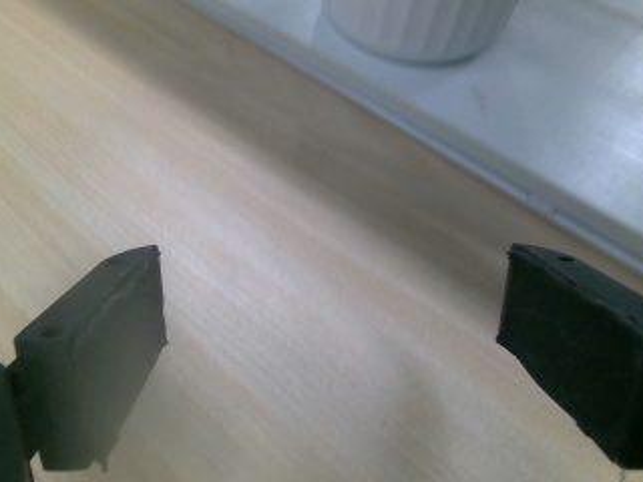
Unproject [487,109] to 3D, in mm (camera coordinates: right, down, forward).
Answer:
(64, -51, 172)

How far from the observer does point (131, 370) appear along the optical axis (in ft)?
0.267

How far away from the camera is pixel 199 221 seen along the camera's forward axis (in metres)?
0.153

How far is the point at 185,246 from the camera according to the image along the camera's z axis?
0.148 m

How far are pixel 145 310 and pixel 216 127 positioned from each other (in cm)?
10.8

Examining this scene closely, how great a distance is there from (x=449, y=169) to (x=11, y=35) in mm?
211

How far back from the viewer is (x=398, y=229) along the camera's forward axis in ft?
0.518

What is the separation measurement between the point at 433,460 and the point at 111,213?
0.427ft

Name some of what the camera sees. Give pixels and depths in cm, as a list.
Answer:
- table (322, 332): 13.6 cm

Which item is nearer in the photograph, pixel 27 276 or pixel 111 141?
pixel 27 276

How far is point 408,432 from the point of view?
12.4cm

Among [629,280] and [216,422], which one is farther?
[629,280]

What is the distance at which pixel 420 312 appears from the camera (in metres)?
0.142

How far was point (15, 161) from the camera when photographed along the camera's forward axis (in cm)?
16.0

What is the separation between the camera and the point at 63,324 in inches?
2.54

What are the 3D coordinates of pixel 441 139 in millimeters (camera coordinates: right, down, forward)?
(46, -39, 172)

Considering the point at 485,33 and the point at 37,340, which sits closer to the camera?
the point at 37,340

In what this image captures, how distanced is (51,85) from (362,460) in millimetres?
193
